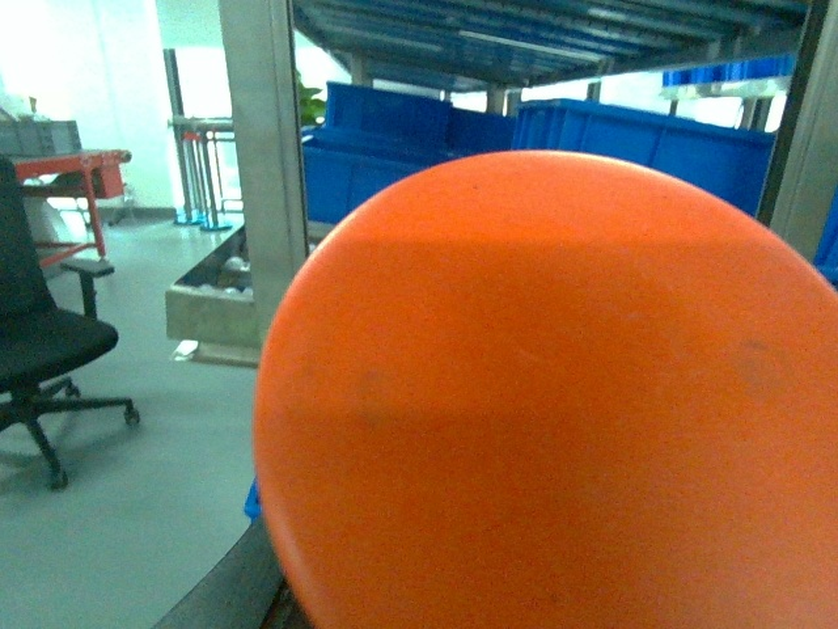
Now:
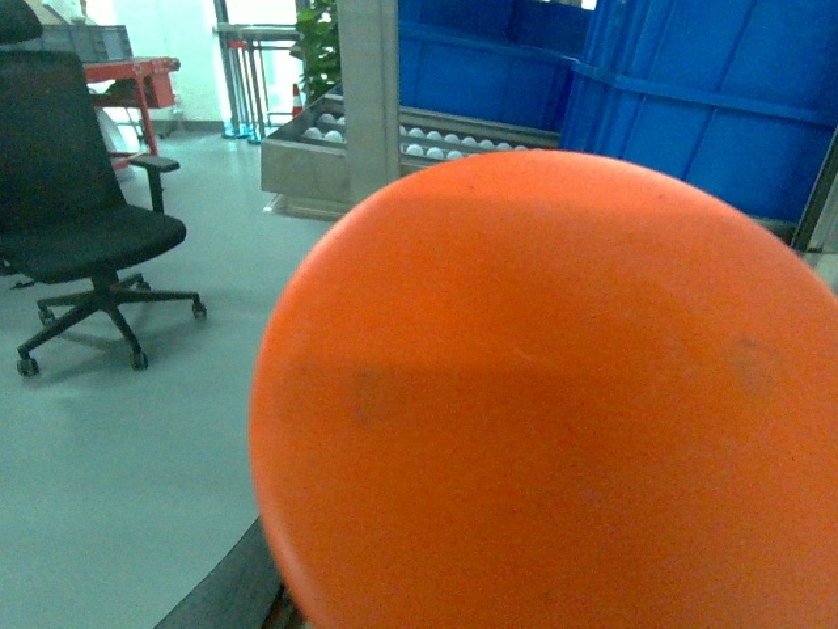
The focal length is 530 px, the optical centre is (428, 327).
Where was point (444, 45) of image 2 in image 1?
[375, 167]
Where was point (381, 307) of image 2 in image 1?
moved
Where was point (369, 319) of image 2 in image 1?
moved
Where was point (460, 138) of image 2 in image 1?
hidden
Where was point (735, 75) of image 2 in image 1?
hidden
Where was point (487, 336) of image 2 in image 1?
moved
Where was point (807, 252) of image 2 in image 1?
hidden
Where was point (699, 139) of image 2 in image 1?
hidden
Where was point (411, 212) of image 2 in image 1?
moved
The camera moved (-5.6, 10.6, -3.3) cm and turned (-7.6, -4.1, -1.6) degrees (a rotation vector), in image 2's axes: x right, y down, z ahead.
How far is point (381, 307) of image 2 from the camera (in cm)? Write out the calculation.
In image 1: it moved, so can't triangulate
Depth by eye ≈ 7.0 cm
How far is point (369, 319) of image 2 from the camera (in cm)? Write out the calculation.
In image 1: it moved, so can't triangulate
Depth by eye ≈ 7.0 cm
